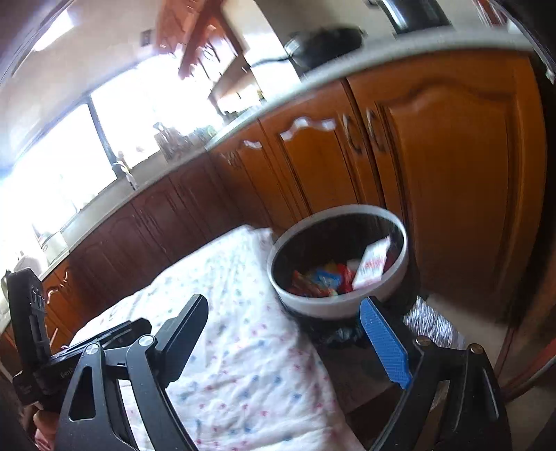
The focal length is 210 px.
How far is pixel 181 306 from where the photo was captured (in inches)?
14.38

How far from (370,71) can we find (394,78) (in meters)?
0.06

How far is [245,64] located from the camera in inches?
44.10

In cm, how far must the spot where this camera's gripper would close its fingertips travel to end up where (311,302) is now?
10.0

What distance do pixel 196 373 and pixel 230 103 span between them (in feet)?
7.44

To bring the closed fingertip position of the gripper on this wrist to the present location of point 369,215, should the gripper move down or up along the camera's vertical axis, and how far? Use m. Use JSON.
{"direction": "up", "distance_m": 0.073}

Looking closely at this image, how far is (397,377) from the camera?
60 mm

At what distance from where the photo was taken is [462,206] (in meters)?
0.35

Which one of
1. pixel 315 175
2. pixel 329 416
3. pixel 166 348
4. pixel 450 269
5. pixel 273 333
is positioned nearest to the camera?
pixel 166 348

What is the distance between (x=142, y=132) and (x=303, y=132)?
192.0cm

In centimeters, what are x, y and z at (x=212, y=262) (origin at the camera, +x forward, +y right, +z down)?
(46.2, -15.8, 5.5)

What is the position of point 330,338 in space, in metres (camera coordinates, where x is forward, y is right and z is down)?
(0.226, 0.056, 0.117)

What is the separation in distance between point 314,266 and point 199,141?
186.8 centimetres

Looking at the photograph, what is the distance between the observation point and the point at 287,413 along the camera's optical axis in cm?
14.5

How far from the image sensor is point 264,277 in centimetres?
33.4

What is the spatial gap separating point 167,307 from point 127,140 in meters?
2.10

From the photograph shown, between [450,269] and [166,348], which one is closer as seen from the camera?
[166,348]

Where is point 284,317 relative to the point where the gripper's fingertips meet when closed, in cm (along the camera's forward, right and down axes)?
(12.7, 0.1, 6.4)

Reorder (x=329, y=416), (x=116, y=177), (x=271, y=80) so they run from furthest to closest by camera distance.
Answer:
1. (x=116, y=177)
2. (x=271, y=80)
3. (x=329, y=416)

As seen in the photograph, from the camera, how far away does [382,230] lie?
0.32 meters

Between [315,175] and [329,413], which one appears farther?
[315,175]

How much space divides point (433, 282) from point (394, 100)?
21.33 inches

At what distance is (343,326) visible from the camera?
8.60 inches

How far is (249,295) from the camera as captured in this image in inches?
12.24

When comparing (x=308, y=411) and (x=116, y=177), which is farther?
(x=116, y=177)

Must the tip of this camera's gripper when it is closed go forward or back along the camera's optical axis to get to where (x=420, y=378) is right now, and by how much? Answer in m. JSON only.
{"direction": "back", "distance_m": 0.082}

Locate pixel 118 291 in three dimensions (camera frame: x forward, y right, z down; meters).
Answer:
(1.311, -1.320, 0.432)
